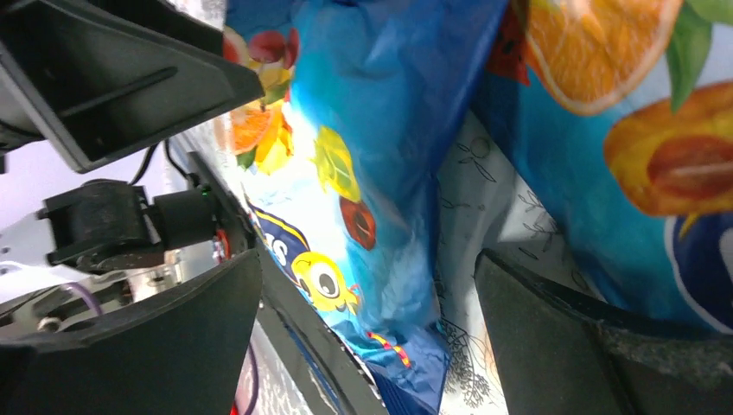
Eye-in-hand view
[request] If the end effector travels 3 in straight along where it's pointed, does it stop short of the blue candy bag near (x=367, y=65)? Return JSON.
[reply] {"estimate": false}
